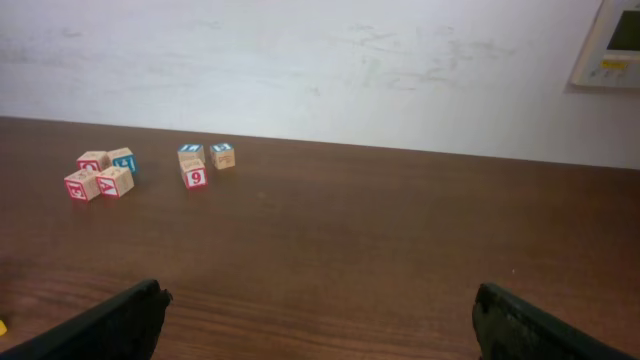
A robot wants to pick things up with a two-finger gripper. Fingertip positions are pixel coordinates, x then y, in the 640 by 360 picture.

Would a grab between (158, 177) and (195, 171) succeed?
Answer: No

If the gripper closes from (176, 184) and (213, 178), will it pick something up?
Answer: Yes

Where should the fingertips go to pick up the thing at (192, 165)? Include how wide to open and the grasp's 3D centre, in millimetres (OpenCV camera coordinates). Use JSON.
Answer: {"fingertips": [[176, 181], [211, 173]], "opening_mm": 51, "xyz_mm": [-180, -2, 476]}

